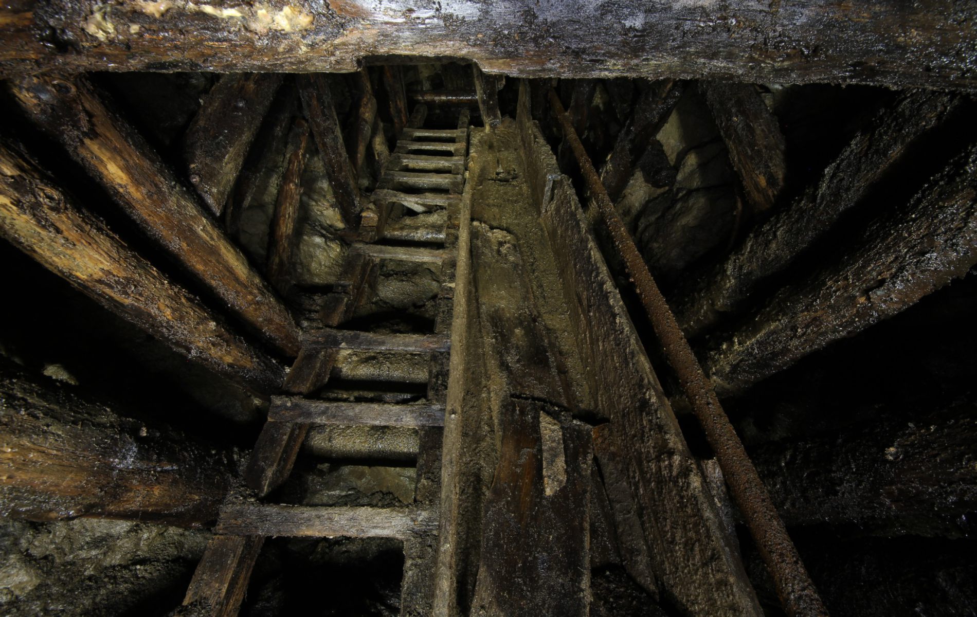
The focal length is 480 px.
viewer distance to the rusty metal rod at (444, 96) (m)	3.42
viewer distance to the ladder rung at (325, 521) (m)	1.10
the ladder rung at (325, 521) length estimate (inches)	20
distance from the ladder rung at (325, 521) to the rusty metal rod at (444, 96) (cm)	305
